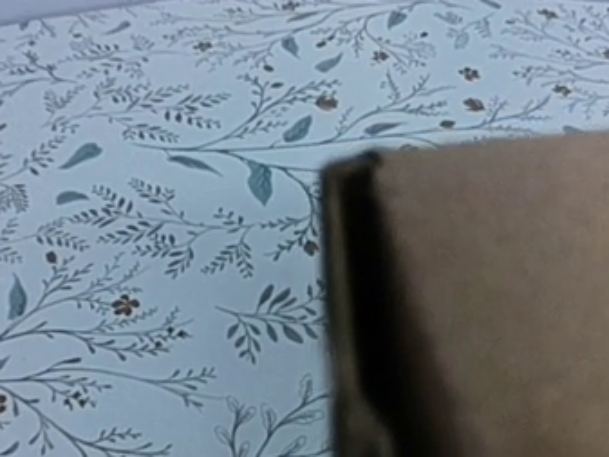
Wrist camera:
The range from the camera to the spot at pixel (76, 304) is 32.7 centimetres.
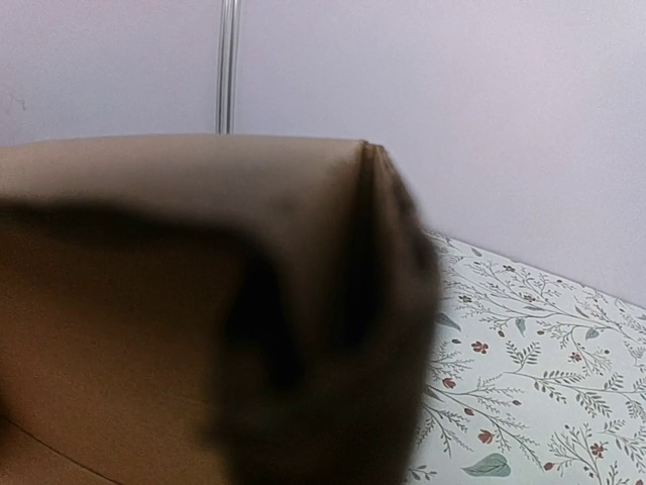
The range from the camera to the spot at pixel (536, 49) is 35.2 centimetres.
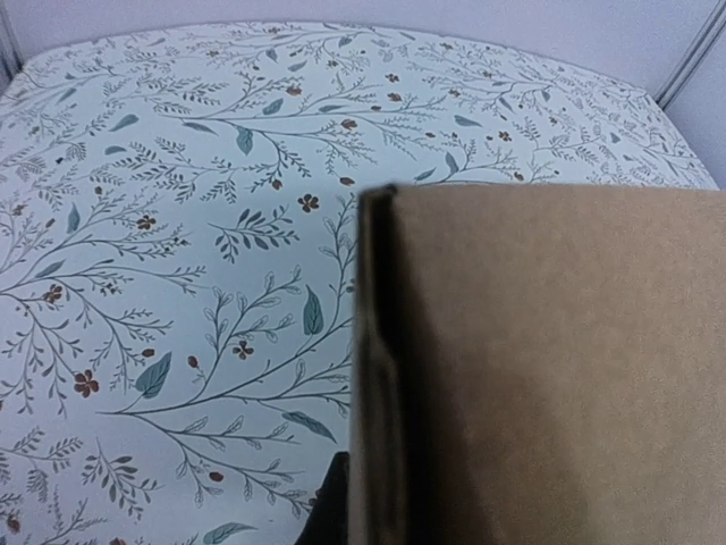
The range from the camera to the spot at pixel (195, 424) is 20.2 centimetres.
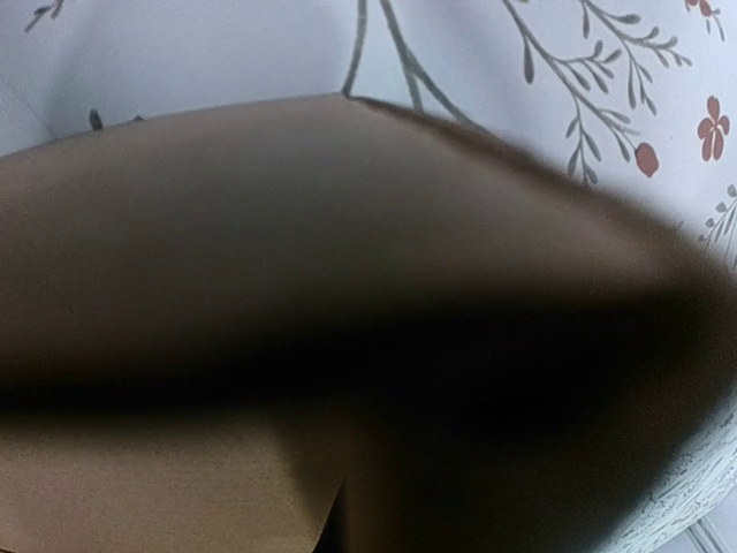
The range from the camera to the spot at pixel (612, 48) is 5.8 centimetres.
